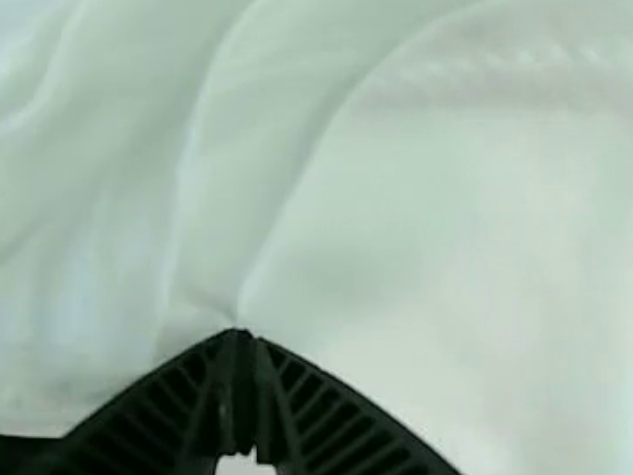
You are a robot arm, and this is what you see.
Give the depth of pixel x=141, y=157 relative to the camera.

About 13 cm.

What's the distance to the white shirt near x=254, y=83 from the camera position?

About 13 cm.

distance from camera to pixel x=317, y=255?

About 14 cm.

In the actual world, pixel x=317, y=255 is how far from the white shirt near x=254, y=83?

About 3 cm.

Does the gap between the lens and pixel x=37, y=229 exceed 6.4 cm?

Yes.

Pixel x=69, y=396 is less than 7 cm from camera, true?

No.

